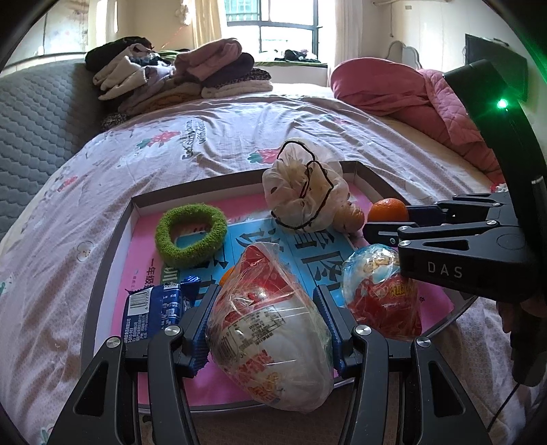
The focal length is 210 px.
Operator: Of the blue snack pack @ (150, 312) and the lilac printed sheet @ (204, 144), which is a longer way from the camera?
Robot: the lilac printed sheet
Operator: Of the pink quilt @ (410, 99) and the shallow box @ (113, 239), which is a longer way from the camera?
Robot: the pink quilt
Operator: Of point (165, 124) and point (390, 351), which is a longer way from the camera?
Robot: point (165, 124)
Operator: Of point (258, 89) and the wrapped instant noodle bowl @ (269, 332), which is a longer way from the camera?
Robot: point (258, 89)
